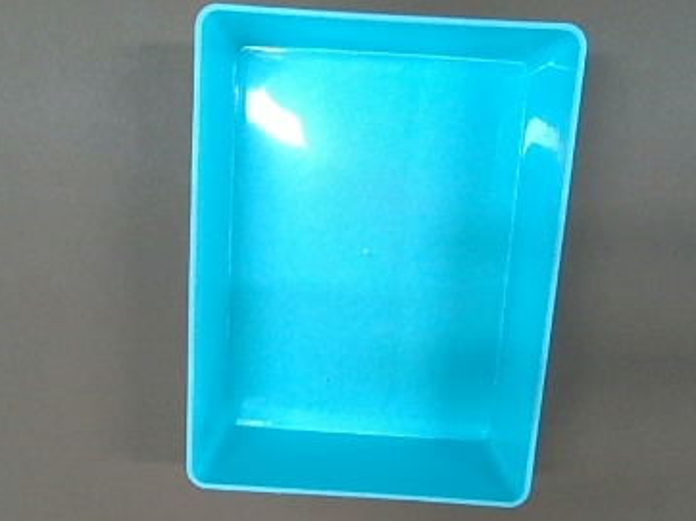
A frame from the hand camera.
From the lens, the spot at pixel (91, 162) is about 58 centimeters away.
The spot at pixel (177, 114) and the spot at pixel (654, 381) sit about 44 centimeters from each other.
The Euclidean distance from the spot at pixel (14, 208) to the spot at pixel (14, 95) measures 9 centimeters.
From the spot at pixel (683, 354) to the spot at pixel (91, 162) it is 50 centimeters.
